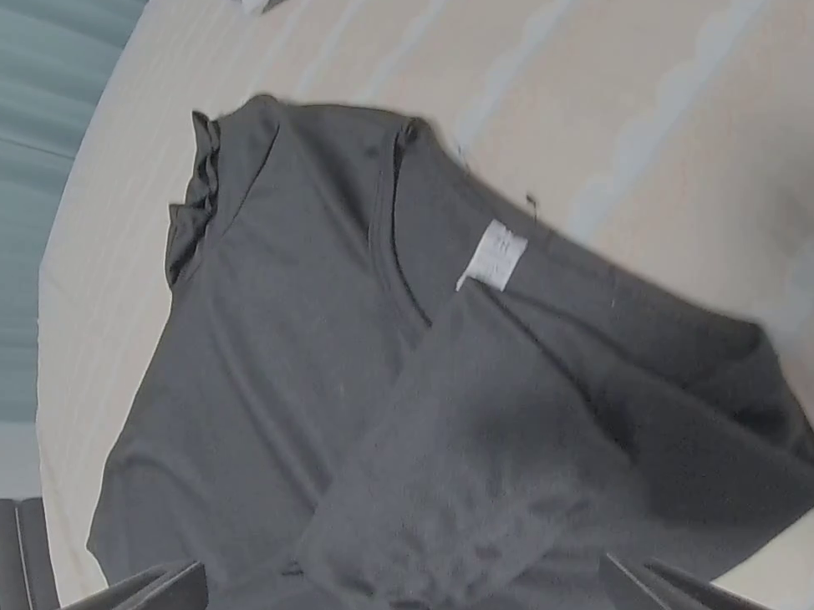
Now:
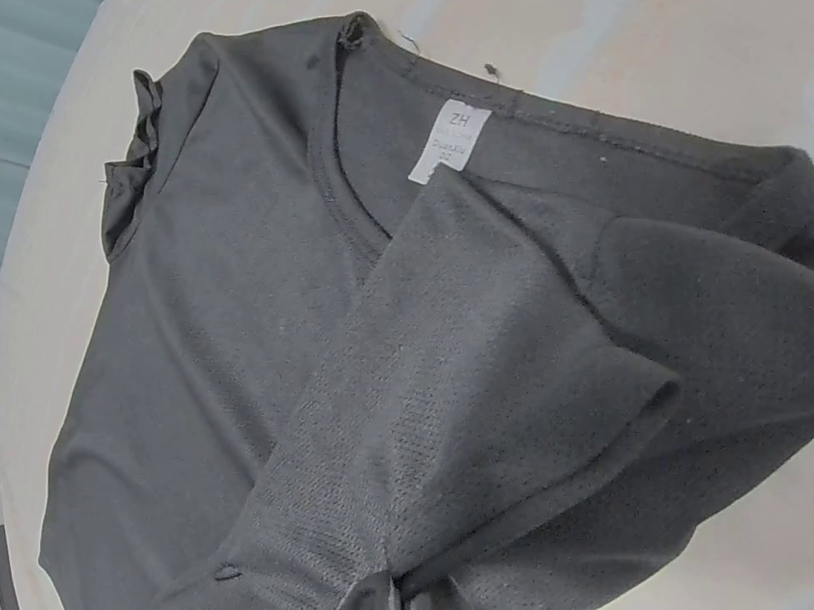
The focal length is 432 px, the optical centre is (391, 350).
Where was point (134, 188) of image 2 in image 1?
[197, 228]
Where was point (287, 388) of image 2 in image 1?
[345, 442]
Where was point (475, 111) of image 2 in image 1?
[514, 239]
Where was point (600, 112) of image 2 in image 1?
[615, 261]
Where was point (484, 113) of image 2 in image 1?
[522, 242]
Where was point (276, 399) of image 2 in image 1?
[336, 449]
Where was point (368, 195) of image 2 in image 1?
[421, 292]
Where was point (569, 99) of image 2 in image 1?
[592, 241]
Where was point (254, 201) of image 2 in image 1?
[318, 274]
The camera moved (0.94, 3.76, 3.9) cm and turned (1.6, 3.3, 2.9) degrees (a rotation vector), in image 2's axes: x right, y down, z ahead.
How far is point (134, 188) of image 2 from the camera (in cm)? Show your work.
Match in image 1: (197, 228)
Lens distortion: too large to triangulate
Depth ≈ 28.1 cm
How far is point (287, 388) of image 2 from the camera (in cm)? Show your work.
Match in image 1: (345, 442)
Lens distortion: small
With the camera's turn undone = (345, 442) rotated by (-1.6, -3.3, -2.9) degrees = (324, 458)
Shift in y = 458 - 388 = 70 px
Pixels from centre = 458 - 350 = 108 px
Depth = (focal length * move down - pixels from centre * move ahead) / shift = (432 * 3.76 - 108 * 3.9) / 70 = (1624.32 - 421.2) / 70 = 1203.12 / 70 = 17.2 cm
